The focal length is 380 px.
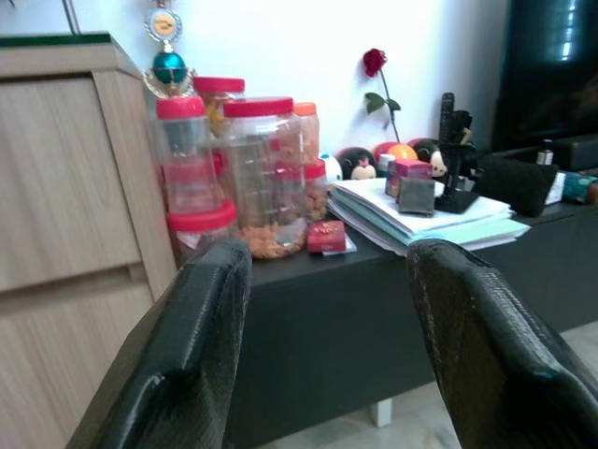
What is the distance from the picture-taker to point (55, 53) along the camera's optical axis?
26.6cm

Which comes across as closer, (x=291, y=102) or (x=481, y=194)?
(x=291, y=102)

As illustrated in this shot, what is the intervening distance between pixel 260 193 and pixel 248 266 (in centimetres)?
54.4

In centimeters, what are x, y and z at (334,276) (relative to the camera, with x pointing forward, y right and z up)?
(61.1, 5.3, -8.7)

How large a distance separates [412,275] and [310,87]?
88.7 centimetres

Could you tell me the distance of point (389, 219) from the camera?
65.3 centimetres

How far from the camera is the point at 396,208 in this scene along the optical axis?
26.77 inches

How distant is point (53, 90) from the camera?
0.887 feet

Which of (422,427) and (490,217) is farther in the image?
(422,427)

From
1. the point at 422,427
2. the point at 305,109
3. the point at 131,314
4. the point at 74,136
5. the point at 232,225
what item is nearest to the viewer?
the point at 74,136

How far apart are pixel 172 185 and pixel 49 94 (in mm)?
285

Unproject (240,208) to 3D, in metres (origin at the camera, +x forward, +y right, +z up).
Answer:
(0.643, -0.103, 0.024)

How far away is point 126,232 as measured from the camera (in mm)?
318

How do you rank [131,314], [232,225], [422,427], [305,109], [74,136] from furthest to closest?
1. [422,427]
2. [305,109]
3. [232,225]
4. [131,314]
5. [74,136]

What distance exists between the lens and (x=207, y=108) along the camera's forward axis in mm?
708

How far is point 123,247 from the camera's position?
0.322m

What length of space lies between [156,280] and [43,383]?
13.8 centimetres

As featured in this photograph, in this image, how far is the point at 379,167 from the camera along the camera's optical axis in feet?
3.061

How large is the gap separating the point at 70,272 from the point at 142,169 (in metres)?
0.106

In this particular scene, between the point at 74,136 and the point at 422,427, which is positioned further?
the point at 422,427

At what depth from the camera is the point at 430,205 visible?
65.2 cm

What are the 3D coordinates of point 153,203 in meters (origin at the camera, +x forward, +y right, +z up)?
(0.318, -0.124, 0.016)
